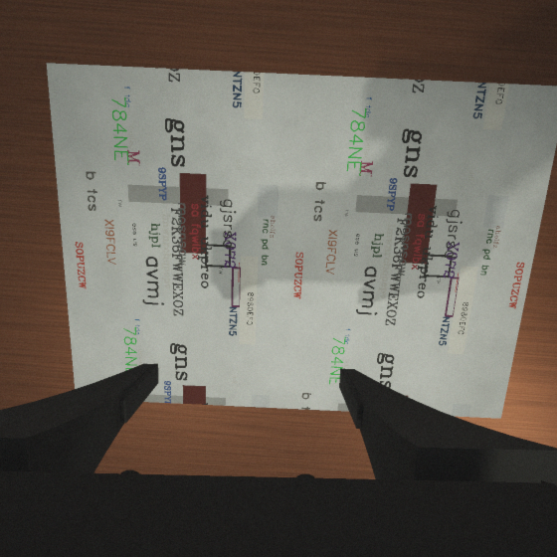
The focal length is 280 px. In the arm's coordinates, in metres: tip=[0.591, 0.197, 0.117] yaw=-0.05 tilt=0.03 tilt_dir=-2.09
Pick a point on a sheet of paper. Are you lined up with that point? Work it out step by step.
Sheet of paper: at (298, 231)
Spot straight below the gripper: (260, 324)
Error right in the image ≈ 0.022 m
Error up in the image ≈ 0.061 m
Image right, in the arm's axes = (cos(yaw), sin(yaw)) = (cos(-0.05), sin(-0.05)) = (0.999, -0.050)
Image up, in the arm's axes = (-sin(yaw), cos(yaw)) = (0.050, 0.999)
Move = error right * image right + error up * image up = 0.022 * (0.999, -0.050) + 0.061 * (0.050, 0.999) = (0.025, 0.060) m
Target = tip + move = (0.591, 0.197) + (0.025, 0.060) = (0.616, 0.257) m
Length of the move = sqrt(0.025^2 + 0.060^2) = 0.065 m
Lined up (within 0.02 m)? 0.065 >= 0.02, so no
